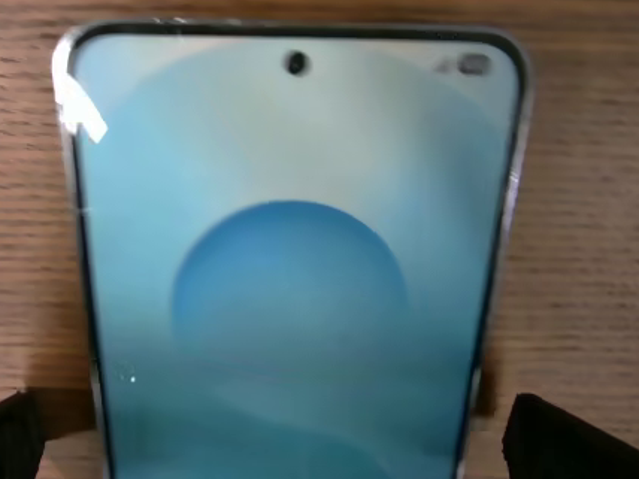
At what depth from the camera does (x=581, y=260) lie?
0.098 meters

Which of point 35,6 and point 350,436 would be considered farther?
point 350,436

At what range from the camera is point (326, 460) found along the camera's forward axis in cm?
9.9

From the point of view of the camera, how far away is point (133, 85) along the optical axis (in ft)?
0.249

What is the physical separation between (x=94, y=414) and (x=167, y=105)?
0.213 feet

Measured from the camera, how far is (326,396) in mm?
94

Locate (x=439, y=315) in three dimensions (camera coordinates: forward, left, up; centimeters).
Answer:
(9.3, -2.2, -1.4)

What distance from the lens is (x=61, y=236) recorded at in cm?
8.5

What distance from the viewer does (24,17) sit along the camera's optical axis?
7.4 centimetres

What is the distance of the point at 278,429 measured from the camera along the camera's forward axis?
0.095 meters

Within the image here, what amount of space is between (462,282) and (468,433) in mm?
37

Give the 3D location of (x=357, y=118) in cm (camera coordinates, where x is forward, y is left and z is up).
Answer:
(8.0, -0.6, 2.0)

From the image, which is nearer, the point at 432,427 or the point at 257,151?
the point at 257,151

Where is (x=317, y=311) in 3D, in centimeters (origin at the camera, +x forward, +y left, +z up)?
(8.9, 0.1, -1.3)

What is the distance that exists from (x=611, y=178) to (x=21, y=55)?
0.106m

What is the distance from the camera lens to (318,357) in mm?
92

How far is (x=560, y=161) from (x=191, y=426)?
86mm

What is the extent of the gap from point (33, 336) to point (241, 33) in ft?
0.225

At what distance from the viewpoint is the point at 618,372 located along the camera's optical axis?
4.22 inches

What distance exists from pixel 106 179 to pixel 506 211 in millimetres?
72
